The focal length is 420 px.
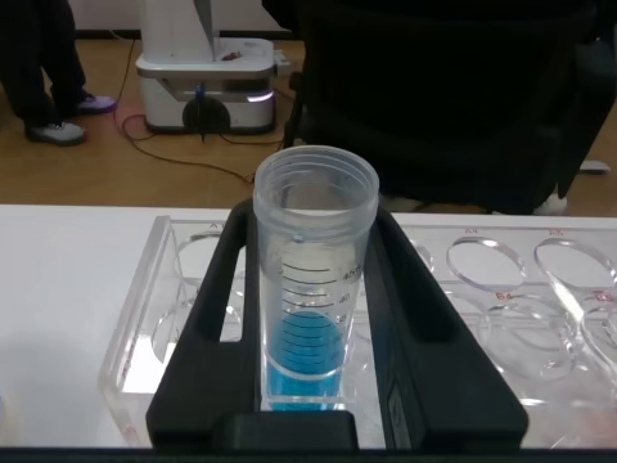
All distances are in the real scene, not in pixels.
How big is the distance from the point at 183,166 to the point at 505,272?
149.3 cm

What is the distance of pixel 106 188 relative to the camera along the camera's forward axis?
1.461 m

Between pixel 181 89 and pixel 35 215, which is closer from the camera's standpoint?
pixel 35 215

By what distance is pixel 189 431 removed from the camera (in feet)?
0.237

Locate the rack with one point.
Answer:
(160, 320)

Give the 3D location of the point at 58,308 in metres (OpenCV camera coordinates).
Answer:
(-0.136, 0.042, 0.214)

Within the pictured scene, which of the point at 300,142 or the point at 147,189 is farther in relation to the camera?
the point at 147,189

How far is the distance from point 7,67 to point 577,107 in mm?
1797

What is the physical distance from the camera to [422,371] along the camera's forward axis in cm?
8.0

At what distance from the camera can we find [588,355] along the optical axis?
0.716 ft

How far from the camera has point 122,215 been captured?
277 mm

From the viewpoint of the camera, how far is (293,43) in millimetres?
2929

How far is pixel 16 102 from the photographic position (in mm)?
1538

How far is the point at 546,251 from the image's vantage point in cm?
28.0

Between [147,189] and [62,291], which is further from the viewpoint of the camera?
[147,189]

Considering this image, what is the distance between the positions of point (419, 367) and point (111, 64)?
2742mm

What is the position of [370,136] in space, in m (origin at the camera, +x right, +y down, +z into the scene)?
(0.120, -0.185, 0.825)

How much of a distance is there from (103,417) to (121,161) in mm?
1611
